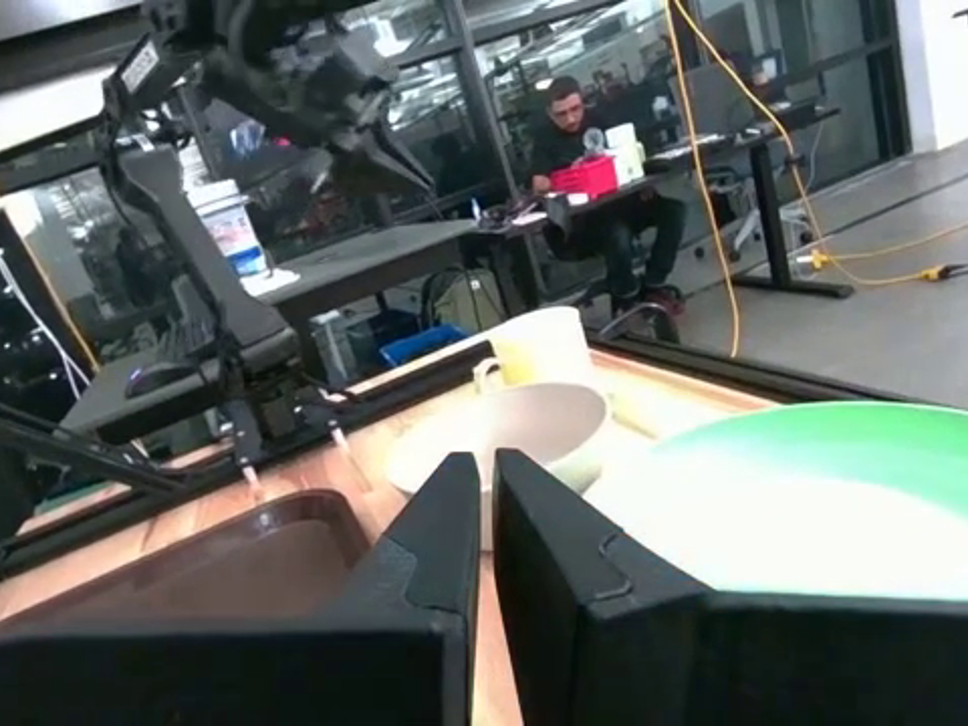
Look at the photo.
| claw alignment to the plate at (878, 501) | right 256 mm; down 152 mm |
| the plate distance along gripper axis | 230 mm |
